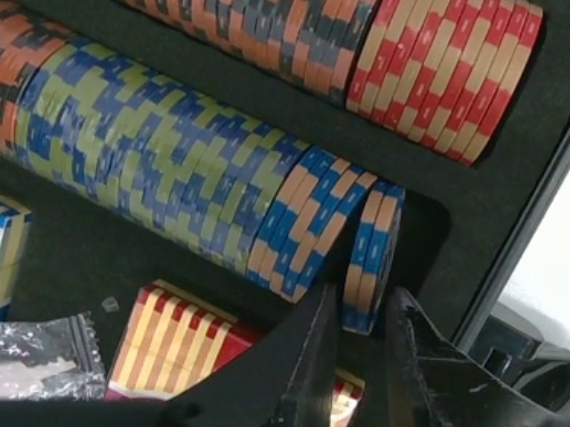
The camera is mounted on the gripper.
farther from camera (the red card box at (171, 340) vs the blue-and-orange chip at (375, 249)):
red card box
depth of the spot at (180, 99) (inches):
5.9
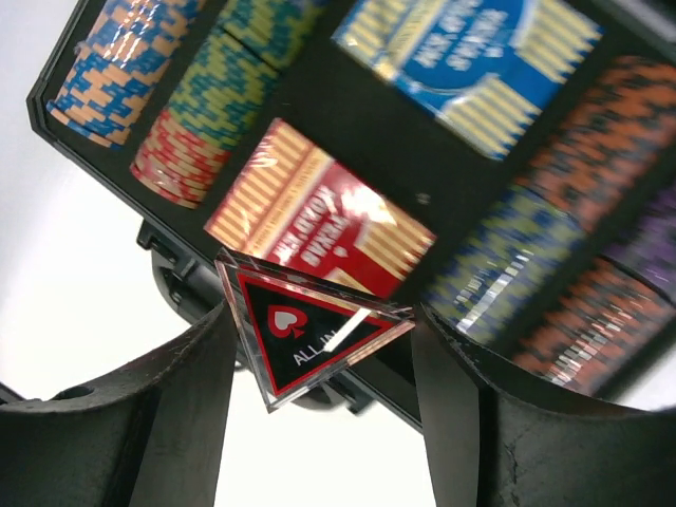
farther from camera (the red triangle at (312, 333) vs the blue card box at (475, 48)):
blue card box
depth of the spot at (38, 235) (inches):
11.2
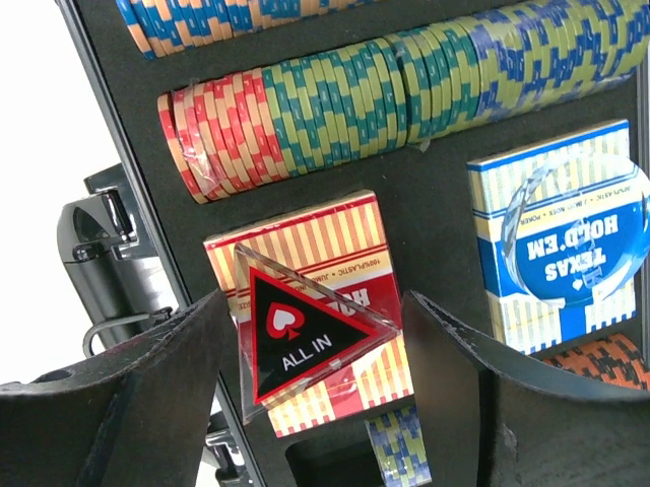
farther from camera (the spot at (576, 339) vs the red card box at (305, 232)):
spot at (576, 339)
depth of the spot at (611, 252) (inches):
6.5
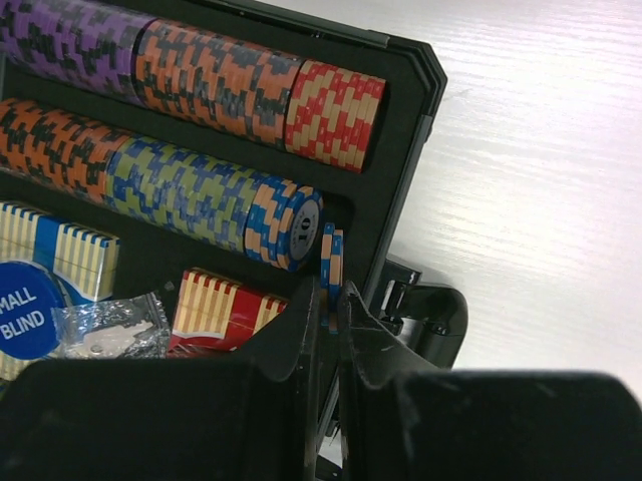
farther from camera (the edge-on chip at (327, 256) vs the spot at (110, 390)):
edge-on chip at (327, 256)
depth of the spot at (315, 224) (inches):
6.8
